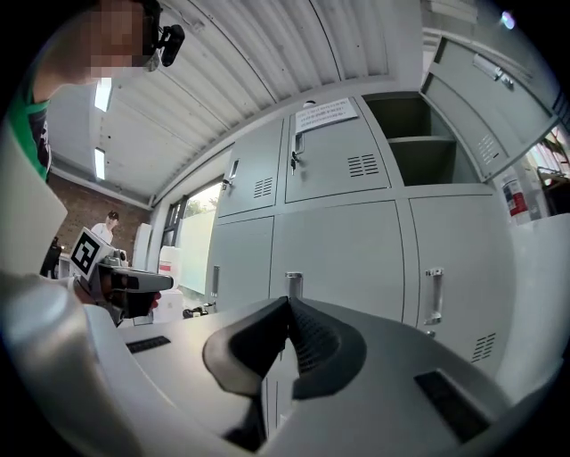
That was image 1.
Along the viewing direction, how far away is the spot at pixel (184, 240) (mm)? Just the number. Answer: 2275
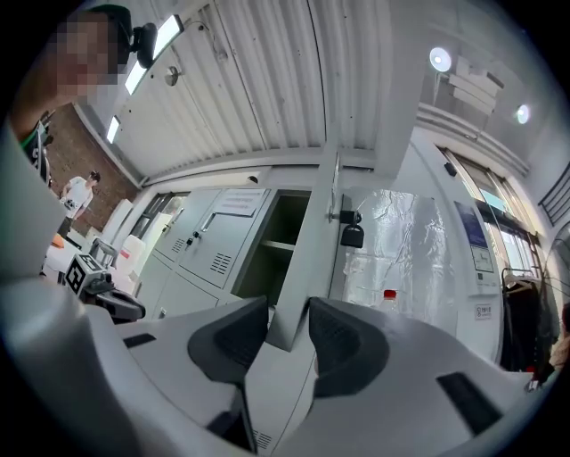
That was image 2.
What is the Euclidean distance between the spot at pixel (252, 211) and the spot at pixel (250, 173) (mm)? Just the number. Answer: 1294
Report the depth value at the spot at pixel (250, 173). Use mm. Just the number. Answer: 1568
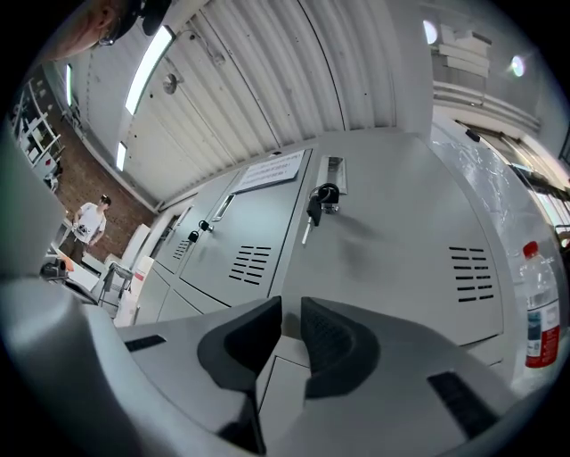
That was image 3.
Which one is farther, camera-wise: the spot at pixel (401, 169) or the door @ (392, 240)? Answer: spot at pixel (401, 169)
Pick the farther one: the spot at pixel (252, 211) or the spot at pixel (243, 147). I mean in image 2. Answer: spot at pixel (243, 147)
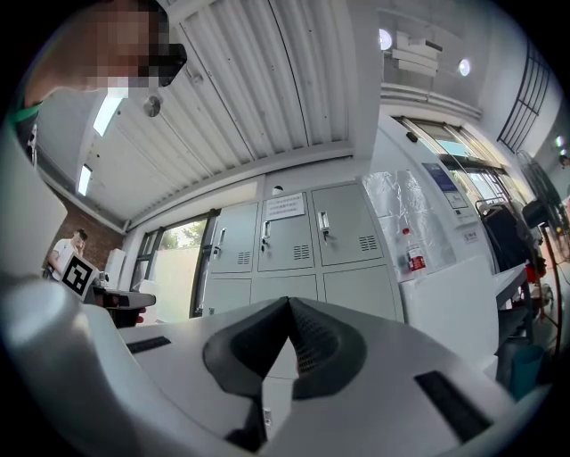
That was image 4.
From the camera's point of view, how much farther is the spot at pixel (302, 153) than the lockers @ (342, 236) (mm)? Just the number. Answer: 927
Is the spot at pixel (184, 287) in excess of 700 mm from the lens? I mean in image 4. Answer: yes
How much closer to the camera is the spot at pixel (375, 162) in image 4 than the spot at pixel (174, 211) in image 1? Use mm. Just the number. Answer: 1642
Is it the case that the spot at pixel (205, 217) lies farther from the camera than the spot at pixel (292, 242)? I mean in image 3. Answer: yes
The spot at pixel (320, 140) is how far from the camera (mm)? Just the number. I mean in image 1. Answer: 360
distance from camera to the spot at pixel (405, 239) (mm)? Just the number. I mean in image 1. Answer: 213
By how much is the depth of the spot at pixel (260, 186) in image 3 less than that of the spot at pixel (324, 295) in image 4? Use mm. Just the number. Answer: 155
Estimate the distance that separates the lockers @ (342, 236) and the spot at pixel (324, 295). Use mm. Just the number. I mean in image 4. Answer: 262
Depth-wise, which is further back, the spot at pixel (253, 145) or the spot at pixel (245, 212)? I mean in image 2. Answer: spot at pixel (253, 145)
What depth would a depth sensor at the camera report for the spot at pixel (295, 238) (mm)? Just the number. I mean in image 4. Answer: 629
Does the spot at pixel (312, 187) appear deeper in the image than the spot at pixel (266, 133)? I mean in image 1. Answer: no
